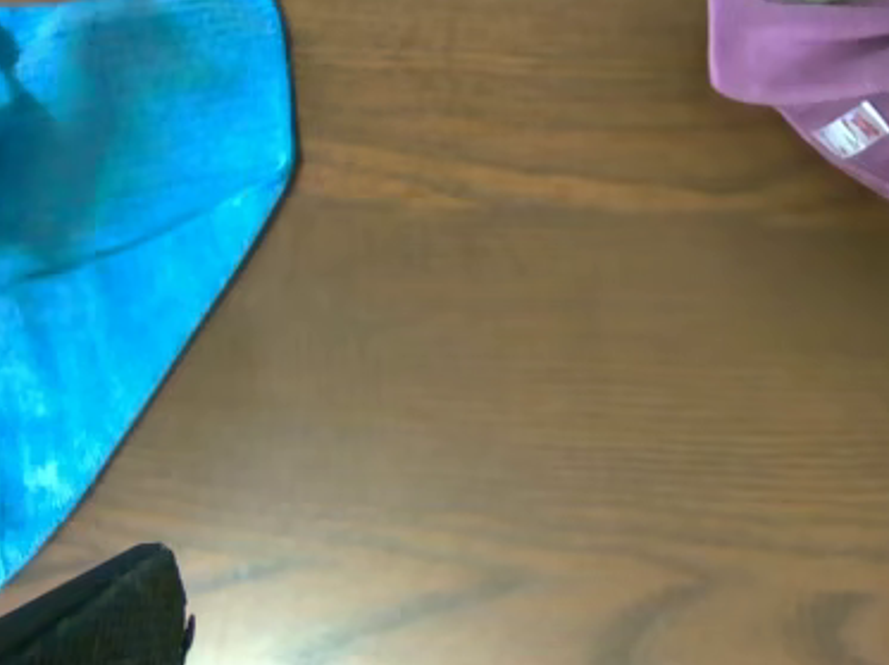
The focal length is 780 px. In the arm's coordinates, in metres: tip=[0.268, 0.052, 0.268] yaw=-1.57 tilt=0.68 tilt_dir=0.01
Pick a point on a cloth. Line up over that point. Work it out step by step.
Cloth: at (101, 127)
Spot straight below the gripper: (553, 539)
Offset right in the image ~ -0.240 m
Offset up in the image ~ 0.209 m
Image right, in the arm's axes = (cos(yaw), sin(yaw)) = (cos(-1.57), sin(-1.57)) = (0.001, -1.000)
Image up, in the arm's axes = (-sin(yaw), cos(yaw)) = (1.000, 0.001)
Move = offset right * image right + offset up * image up = -0.240 * (0.001, -1.000) + 0.209 * (1.000, 0.001) = (0.209, 0.240) m
Goal = tip + move = (0.268, 0.052) + (0.209, 0.240) = (0.477, 0.292) m
Length of the move = sqrt(0.209**2 + 0.240**2) = 0.318 m
Lined up before moving (within 0.02 m)? 0.318 >= 0.02, so no
